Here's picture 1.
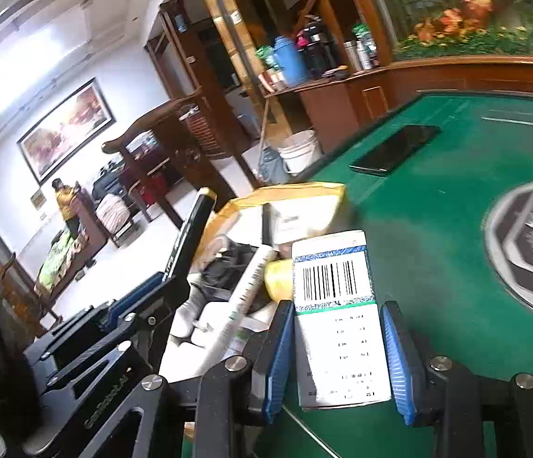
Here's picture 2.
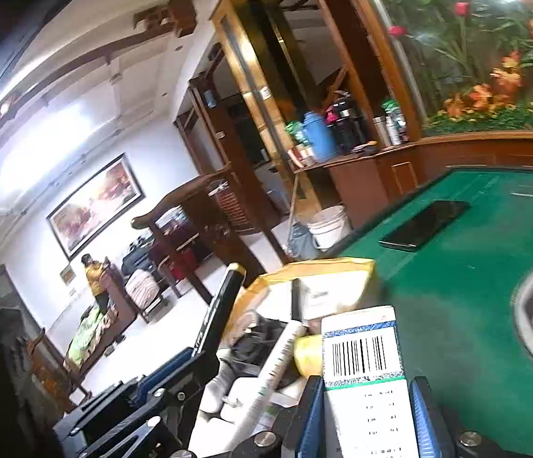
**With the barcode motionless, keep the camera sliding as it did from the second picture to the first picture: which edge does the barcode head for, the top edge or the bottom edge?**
the top edge

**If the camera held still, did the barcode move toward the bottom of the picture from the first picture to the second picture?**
yes

